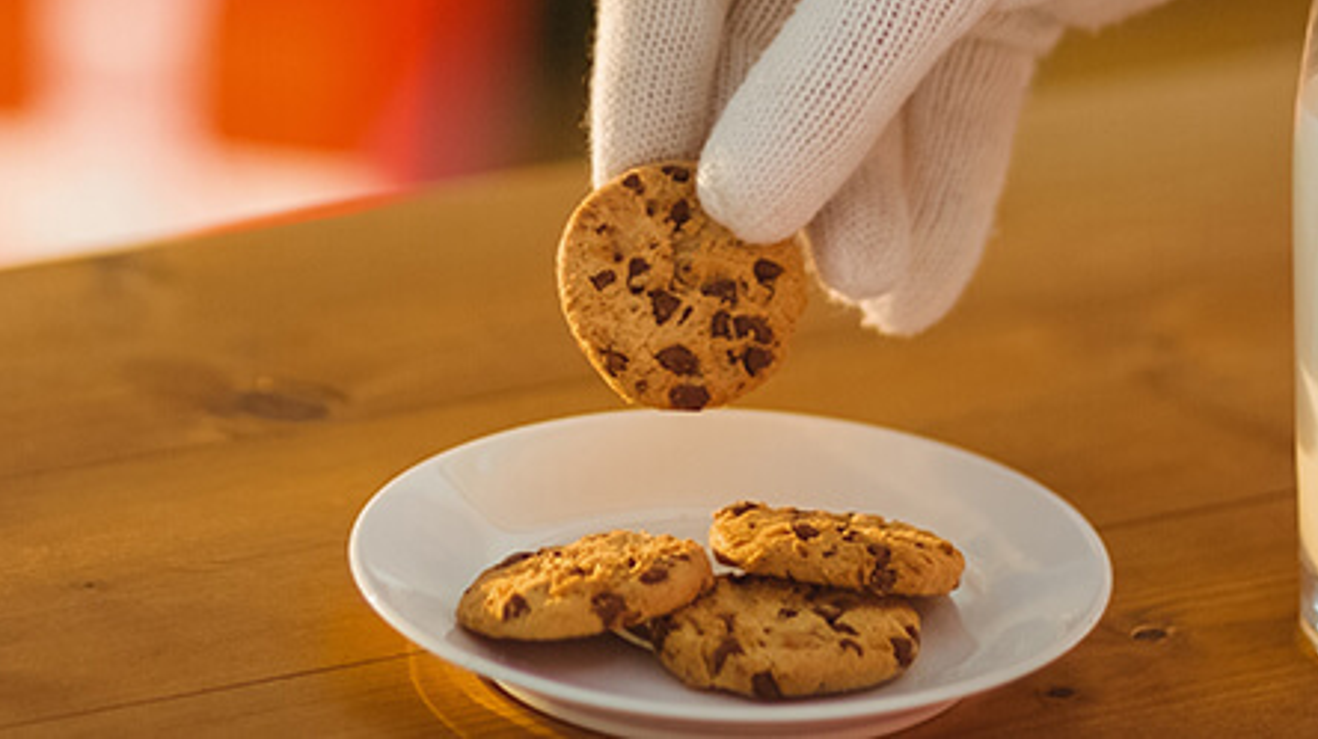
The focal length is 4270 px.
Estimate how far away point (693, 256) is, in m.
0.908
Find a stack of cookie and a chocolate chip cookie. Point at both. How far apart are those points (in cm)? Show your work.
Stack of cookie: pixel (737, 615), depth ≈ 84.6 cm
Chocolate chip cookie: pixel (785, 639), depth ≈ 83.3 cm
Offset in the image plane ≈ 1.0 cm
Depth offset = 84.6 − 83.3 = 1.3 cm
Distance = √(offset in the image plane² + depth offset²) = √(1.0² + 1.3²) = 1.6 cm
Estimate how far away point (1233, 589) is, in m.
0.935
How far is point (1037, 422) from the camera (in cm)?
102.6
